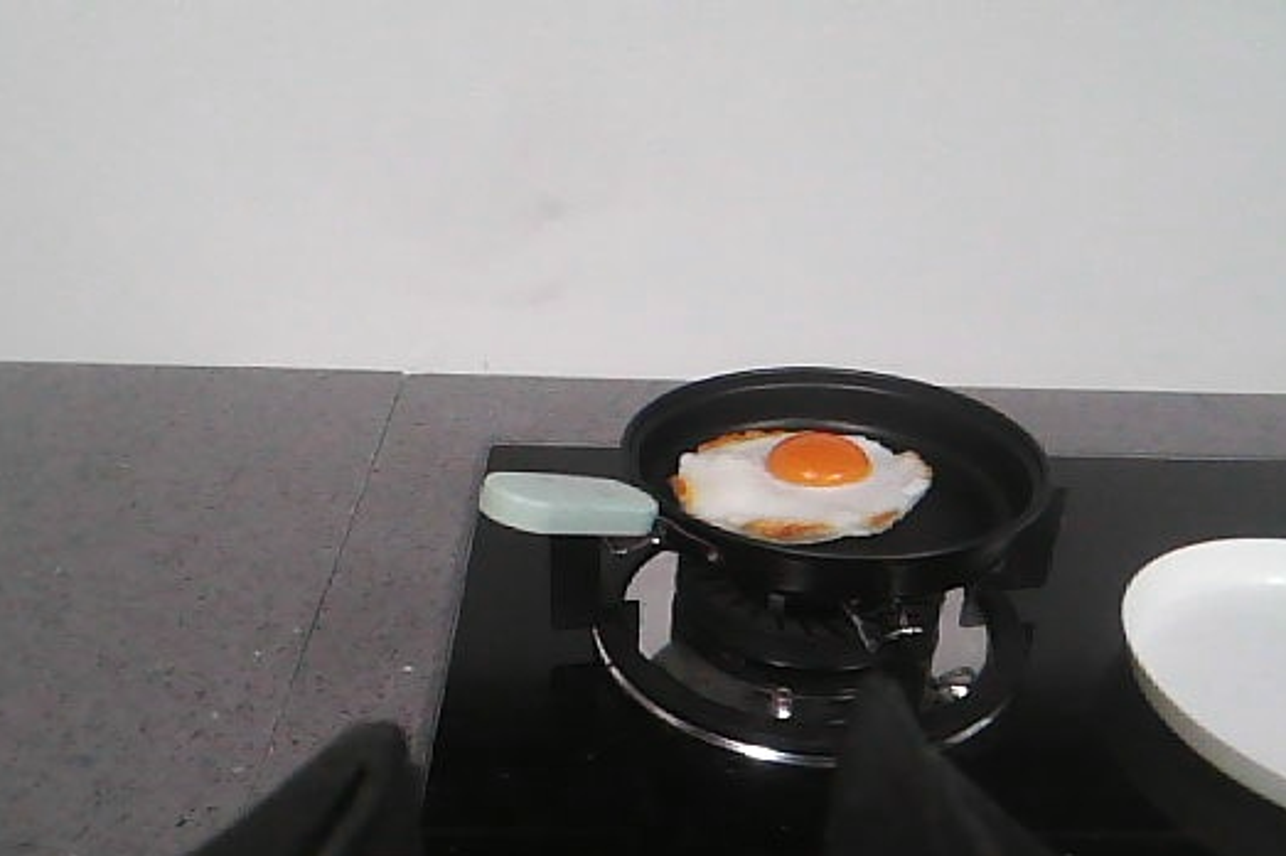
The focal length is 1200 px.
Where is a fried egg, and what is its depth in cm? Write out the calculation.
Position in the image: (775, 485)
Opposite edges: (674, 487), (928, 487)
Apparent size = 928 - 674 = 254 px
True size ≈ 10.0 cm
Depth = focal length * true size / apparent size = 1200 * 10.0 / 254 = 47.2 cm
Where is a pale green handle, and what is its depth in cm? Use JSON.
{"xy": [534, 503], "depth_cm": 37.0}
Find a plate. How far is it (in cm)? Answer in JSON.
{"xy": [1282, 653], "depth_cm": 50.6}
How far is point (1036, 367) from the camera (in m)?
0.746
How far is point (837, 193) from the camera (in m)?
0.686
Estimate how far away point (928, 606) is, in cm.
45.9
